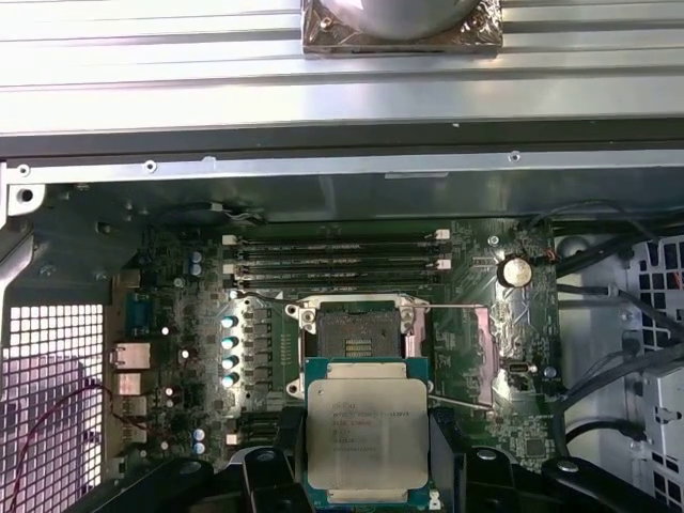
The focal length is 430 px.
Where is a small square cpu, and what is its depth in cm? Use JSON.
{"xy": [367, 406], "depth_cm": 15.0}
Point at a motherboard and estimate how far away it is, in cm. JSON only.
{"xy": [241, 305], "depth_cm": 30.5}
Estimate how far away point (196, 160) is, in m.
0.161
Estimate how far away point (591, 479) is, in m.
0.100
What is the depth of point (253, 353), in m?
0.300
